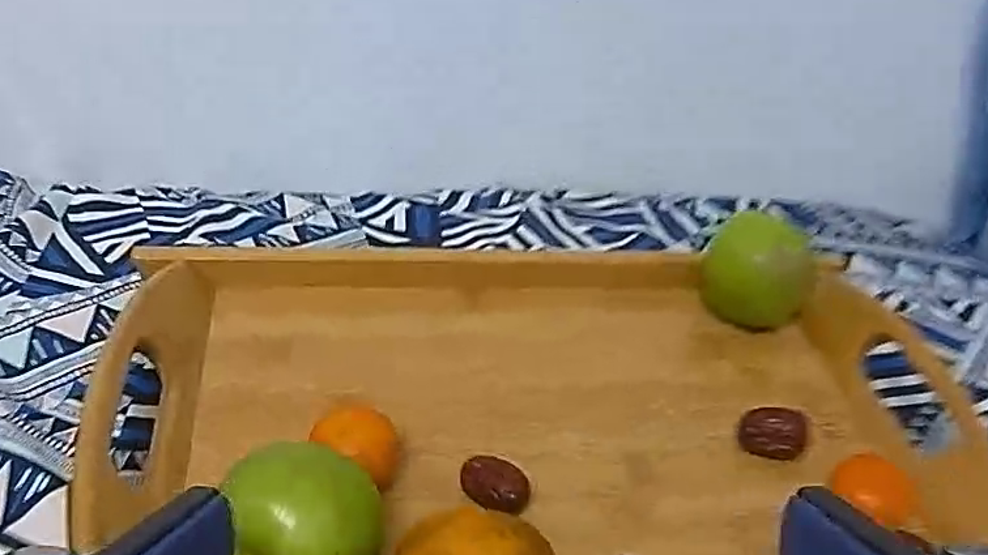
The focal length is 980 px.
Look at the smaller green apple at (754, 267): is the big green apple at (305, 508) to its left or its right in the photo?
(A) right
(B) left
(B) left
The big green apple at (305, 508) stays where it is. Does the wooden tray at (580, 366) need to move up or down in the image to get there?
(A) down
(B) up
(A) down
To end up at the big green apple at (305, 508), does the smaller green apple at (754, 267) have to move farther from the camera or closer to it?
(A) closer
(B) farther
(A) closer
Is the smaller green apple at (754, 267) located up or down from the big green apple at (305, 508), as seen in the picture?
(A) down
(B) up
(B) up
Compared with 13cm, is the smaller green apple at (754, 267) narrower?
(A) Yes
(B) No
(A) Yes
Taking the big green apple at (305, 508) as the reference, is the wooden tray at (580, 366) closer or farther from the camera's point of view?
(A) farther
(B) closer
(A) farther
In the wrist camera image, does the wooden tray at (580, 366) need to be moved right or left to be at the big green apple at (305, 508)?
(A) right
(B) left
(B) left
